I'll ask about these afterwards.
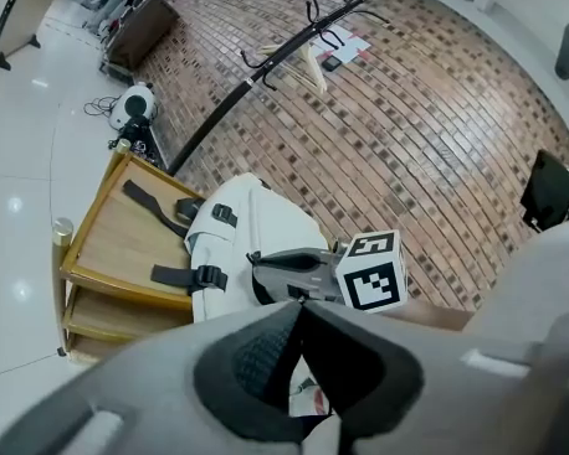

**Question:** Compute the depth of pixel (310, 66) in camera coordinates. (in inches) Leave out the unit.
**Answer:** 25.1

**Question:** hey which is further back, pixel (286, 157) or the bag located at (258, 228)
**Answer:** pixel (286, 157)

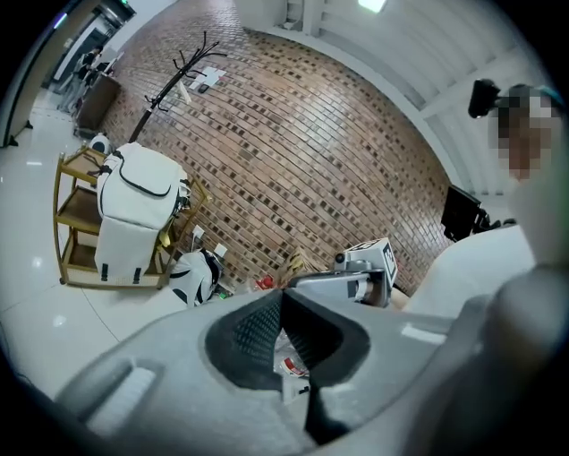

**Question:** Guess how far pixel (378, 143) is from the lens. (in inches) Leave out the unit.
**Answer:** 34.6

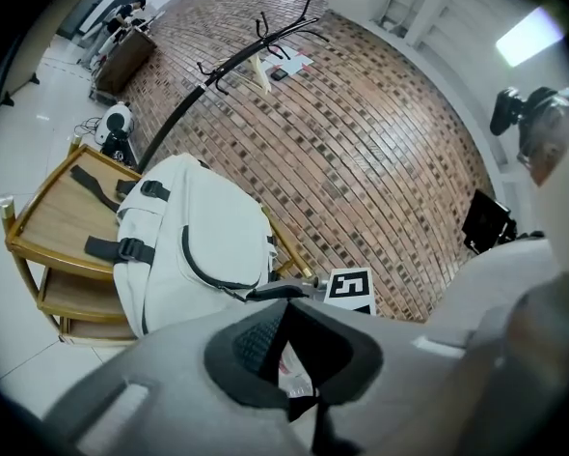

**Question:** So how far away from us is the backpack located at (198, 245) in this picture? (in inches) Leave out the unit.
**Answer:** 9.5

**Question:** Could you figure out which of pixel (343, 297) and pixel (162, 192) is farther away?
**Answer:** pixel (162, 192)

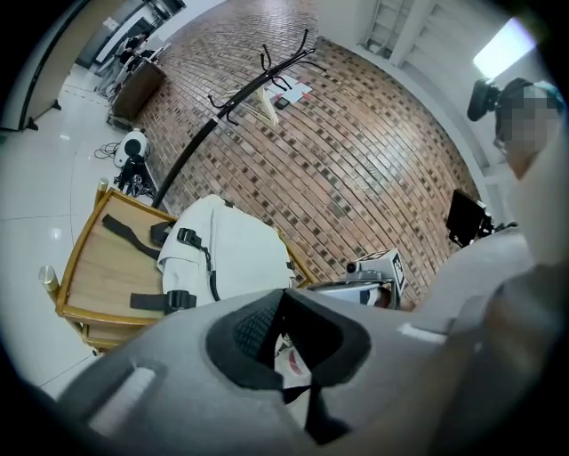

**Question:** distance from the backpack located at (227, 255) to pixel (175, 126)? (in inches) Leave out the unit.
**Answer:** 61.9

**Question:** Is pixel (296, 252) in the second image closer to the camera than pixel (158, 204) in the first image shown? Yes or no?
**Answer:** No.

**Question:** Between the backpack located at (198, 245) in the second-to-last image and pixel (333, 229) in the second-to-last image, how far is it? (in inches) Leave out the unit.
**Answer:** 28.3

